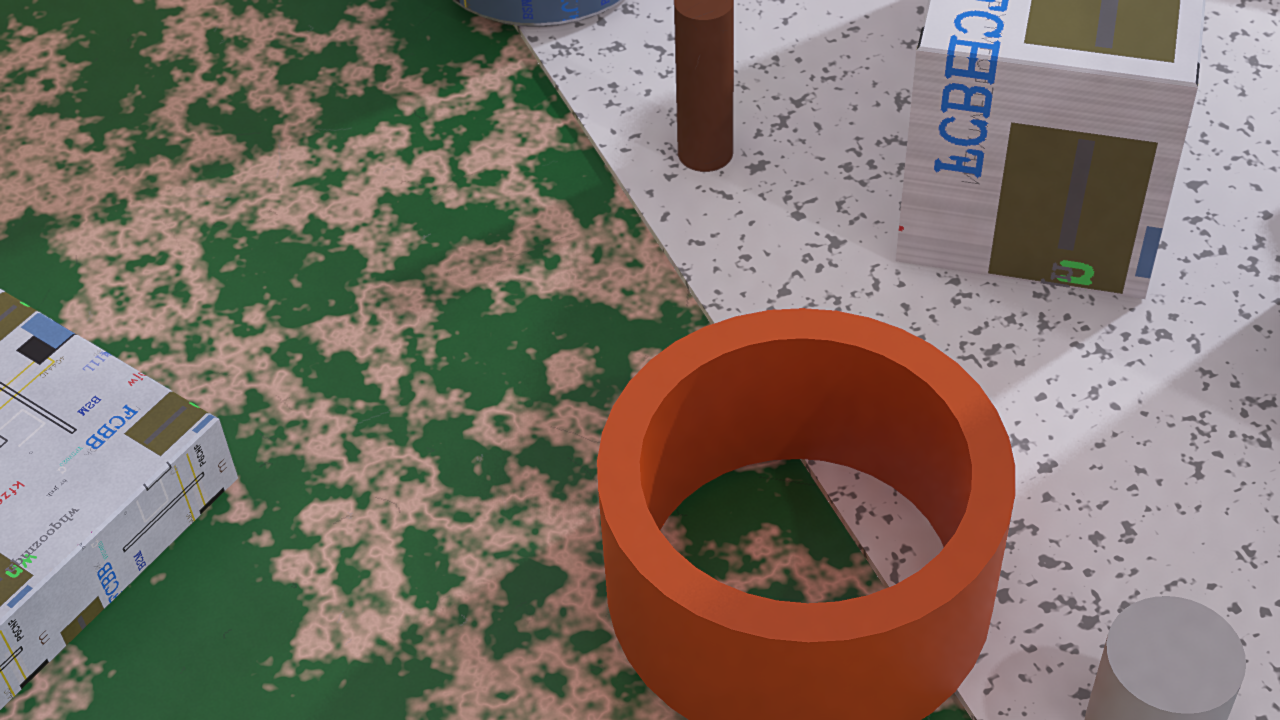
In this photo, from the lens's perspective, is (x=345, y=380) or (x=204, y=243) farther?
(x=204, y=243)

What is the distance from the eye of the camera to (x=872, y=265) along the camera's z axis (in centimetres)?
54.4

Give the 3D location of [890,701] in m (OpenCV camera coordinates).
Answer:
(0.057, 0.077, 0.435)

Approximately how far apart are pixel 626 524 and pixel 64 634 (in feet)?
0.48

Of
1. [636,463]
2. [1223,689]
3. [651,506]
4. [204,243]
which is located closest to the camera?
[1223,689]

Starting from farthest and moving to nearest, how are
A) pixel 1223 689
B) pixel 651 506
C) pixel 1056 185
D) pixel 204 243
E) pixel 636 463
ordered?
1. pixel 204 243
2. pixel 1056 185
3. pixel 651 506
4. pixel 636 463
5. pixel 1223 689

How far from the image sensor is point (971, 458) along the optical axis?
439 millimetres

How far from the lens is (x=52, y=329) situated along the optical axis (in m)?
0.51

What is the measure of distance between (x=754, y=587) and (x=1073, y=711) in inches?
3.25

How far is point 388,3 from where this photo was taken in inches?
24.86

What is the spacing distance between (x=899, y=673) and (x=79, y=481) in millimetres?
206

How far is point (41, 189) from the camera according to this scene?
580 mm

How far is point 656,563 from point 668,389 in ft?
0.16

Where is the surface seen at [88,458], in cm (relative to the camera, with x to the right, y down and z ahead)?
(-13.8, 2.5, 47.8)

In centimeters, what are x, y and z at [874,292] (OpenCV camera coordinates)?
(6.6, -1.9, 53.8)

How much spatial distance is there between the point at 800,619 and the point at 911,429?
77mm

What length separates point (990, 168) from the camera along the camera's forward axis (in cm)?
50.9

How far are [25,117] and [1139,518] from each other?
0.36m

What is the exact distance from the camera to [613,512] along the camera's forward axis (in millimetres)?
432

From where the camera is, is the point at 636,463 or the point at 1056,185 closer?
the point at 636,463

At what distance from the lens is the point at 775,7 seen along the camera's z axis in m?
0.62

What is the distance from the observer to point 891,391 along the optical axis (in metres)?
0.47
